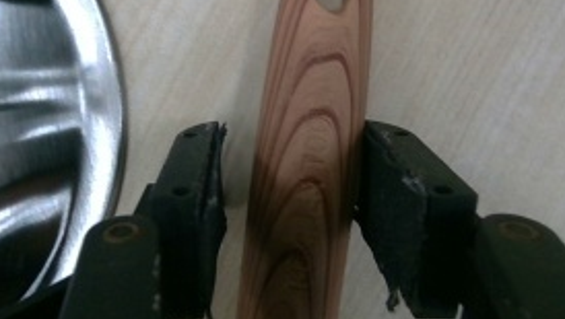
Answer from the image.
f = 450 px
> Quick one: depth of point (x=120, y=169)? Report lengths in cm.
12.1
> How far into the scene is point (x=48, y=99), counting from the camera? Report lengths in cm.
11.3
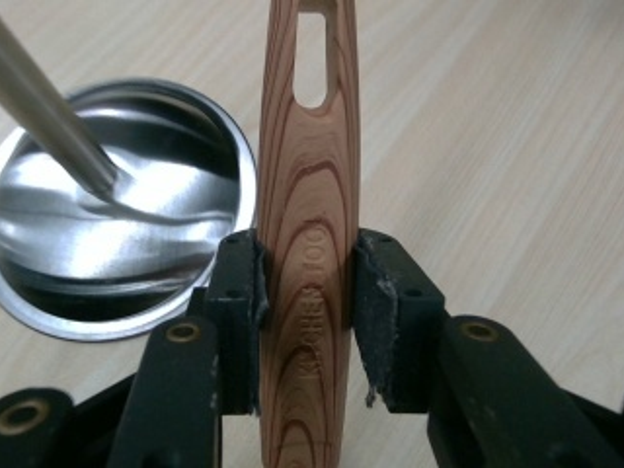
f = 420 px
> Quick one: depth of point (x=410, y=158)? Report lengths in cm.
25.7
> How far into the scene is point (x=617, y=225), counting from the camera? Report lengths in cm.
24.9
